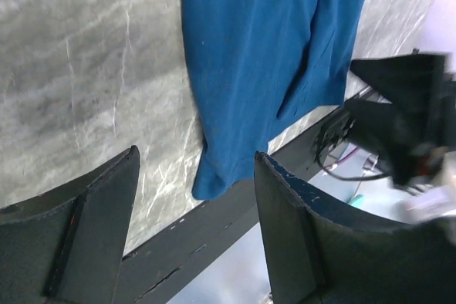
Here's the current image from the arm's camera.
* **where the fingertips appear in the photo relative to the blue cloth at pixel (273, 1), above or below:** below
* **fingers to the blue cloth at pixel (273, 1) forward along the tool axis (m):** 0.123
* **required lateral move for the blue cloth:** right
